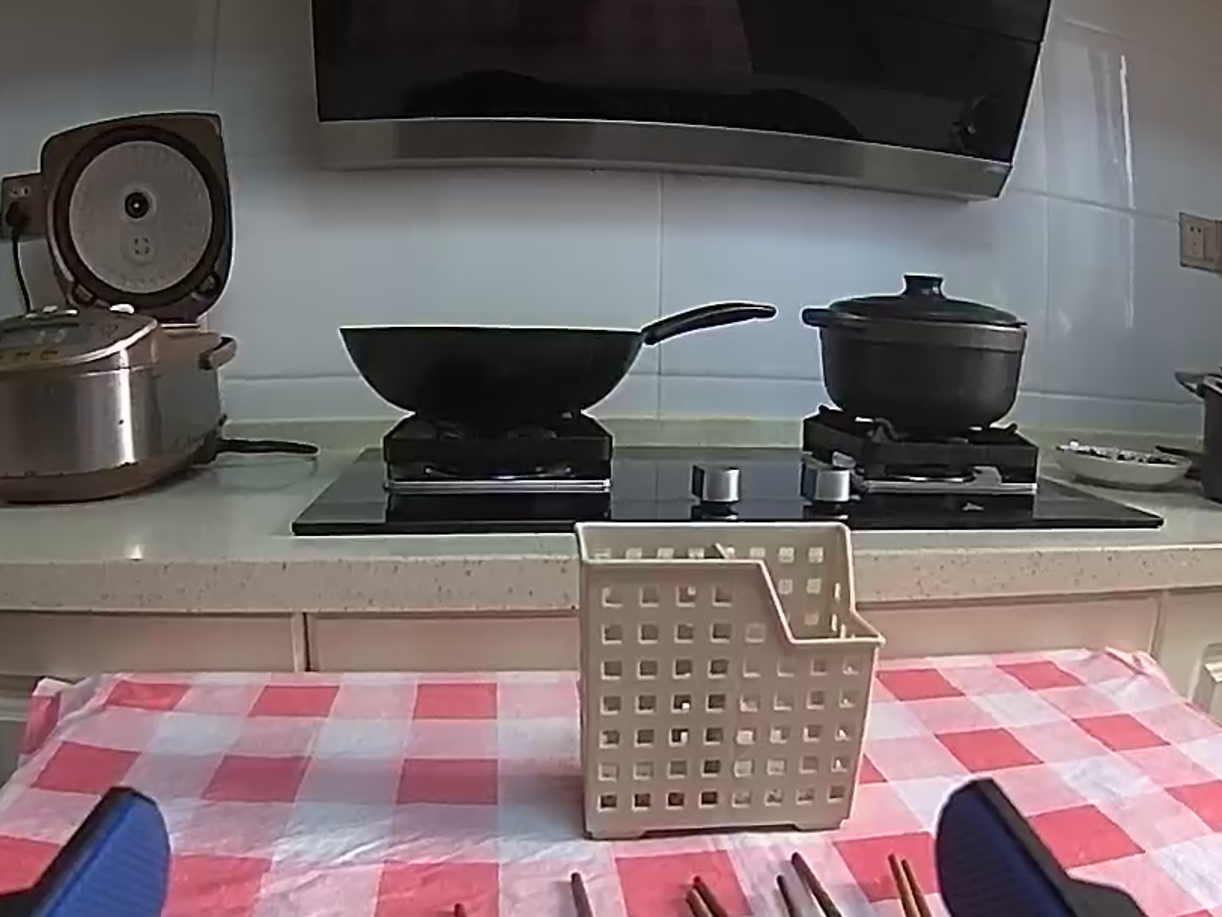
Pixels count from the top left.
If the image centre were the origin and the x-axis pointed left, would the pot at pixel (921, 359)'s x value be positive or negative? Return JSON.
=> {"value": "negative"}
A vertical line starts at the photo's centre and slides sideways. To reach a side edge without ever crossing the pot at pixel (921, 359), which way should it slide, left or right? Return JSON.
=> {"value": "left"}
